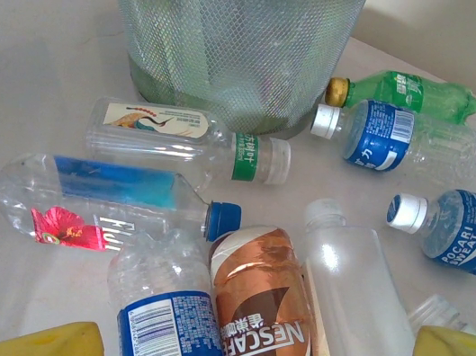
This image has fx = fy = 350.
Ranking the objects by how close they appear to the image's bottom edge, closest first, does the brown Nescafe bottle at [265, 316] rank above the blue-labelled bottle at [379, 135]?
Answer: Yes.
After exchanging the positions of the blue-labelled bottle at [379, 135] and the brown Nescafe bottle at [265, 316], would the camera see the brown Nescafe bottle at [265, 316] as the nearer of the two?
Answer: No.
In a copy of this image mirrored top-to-bottom, is the blue-labelled bottle at [379, 135] to the right or left of the brown Nescafe bottle at [265, 316]?
Answer: Right.
If a sensor reports each object's distance from the lens in meters, which reading would be lower, the brown Nescafe bottle at [265, 316] or the blue-labelled bottle at [379, 135]?
Answer: The brown Nescafe bottle.
To grab the blue-labelled bottle at [379, 135] from the side while staying clear of the brown Nescafe bottle at [265, 316], approach from its right or left side, camera's view?
Answer: Right.
